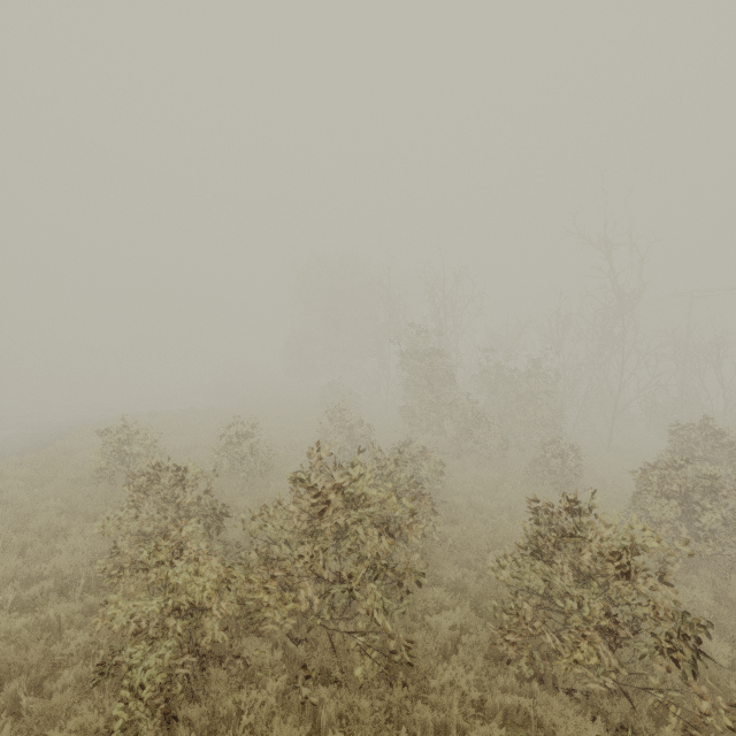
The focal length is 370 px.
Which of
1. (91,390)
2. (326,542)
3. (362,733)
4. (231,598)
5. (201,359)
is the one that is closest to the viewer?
(362,733)

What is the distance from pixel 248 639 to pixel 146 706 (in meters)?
1.35

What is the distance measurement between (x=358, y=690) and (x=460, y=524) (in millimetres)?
6188

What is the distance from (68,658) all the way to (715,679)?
985 cm

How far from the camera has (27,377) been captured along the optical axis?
35.0 meters

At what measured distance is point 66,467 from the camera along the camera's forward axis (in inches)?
462

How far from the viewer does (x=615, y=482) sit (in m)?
15.2

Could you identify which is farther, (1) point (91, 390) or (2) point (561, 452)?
(1) point (91, 390)

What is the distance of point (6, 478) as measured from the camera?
10531 millimetres

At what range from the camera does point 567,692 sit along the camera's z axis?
207 inches

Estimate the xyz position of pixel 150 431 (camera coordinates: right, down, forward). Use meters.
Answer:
(-6.63, 1.94, 11.20)

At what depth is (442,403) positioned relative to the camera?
56.3ft

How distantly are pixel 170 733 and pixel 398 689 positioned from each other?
2.72 metres

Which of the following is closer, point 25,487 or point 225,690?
point 225,690

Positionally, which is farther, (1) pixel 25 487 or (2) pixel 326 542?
(1) pixel 25 487

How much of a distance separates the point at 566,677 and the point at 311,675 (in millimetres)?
3808

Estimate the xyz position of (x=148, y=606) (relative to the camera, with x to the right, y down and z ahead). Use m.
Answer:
(-2.65, 2.89, 4.45)

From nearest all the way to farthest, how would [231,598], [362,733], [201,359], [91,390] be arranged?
[362,733]
[231,598]
[91,390]
[201,359]

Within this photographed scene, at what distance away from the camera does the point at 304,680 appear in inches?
182
